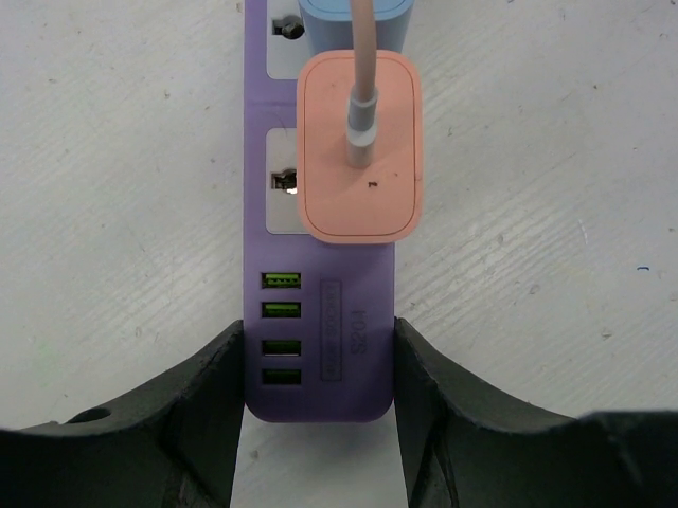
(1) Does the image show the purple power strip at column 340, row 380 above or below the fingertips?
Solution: below
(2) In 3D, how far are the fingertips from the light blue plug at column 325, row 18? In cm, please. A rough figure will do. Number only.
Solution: 10
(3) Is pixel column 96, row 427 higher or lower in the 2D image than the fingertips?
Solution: lower
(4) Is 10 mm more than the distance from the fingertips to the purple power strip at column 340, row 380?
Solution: no
